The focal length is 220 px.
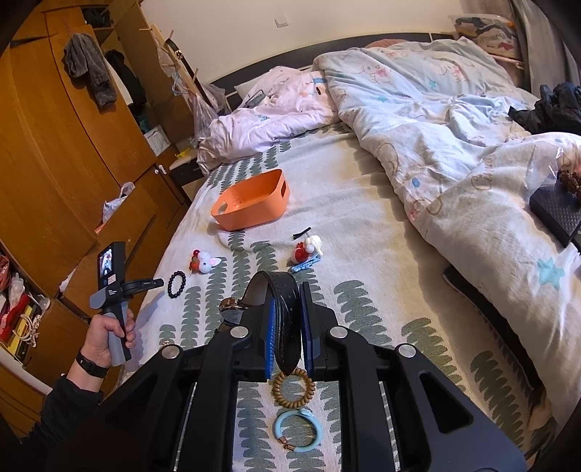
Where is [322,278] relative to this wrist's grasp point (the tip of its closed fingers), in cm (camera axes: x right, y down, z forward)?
(5.5, 3.6, 22.5)

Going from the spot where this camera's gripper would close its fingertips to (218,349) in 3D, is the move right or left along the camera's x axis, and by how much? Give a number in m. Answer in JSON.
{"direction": "left", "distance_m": 0.025}

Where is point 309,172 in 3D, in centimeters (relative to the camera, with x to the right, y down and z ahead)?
(6.7, -18.0, 64.6)

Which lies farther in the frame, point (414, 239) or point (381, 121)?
point (381, 121)

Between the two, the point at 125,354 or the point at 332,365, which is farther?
the point at 125,354

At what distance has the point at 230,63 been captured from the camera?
129.0cm

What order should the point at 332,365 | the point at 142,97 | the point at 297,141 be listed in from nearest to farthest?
the point at 332,365, the point at 297,141, the point at 142,97

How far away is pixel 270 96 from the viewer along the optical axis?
1.039 metres

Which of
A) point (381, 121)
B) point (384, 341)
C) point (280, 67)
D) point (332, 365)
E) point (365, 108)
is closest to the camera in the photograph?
point (332, 365)

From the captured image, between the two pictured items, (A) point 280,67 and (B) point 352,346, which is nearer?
(B) point 352,346

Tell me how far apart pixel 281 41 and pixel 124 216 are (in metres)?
1.521

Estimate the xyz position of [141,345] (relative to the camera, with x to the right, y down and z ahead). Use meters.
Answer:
(-0.327, 0.252, 0.380)

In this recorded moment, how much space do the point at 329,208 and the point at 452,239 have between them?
282 millimetres

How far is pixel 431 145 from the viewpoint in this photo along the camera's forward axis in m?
0.371

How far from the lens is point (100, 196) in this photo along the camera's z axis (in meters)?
0.948

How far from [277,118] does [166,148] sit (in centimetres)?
127.5

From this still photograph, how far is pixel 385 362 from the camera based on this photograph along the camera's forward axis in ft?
0.216

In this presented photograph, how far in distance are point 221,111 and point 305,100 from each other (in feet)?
2.249

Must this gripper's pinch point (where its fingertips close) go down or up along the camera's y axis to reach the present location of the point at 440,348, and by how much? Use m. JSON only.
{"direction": "down", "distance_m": 0.109}

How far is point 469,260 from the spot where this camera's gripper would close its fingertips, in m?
0.248

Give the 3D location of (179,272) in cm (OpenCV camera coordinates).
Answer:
(-26.5, 9.7, 50.9)

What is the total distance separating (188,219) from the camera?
727 millimetres

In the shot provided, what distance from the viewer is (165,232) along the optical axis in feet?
4.399

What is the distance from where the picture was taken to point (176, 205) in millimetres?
1665

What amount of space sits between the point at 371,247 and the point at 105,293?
0.447m

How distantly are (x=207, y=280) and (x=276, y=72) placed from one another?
1265mm

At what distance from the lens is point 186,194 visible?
1.730 meters
